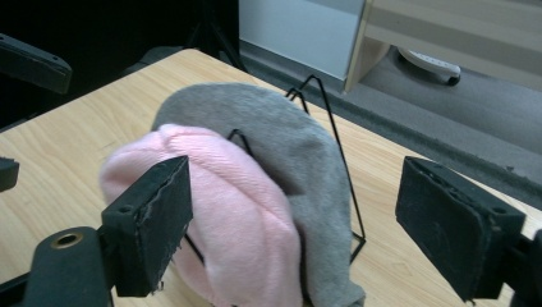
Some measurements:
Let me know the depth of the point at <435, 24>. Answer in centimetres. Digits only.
110.1
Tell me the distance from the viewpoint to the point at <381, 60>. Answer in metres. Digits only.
1.763
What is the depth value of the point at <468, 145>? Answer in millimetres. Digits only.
1262
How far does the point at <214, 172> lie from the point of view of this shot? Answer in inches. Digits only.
5.8
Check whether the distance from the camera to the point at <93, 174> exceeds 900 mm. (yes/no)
no
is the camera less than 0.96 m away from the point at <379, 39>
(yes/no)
no
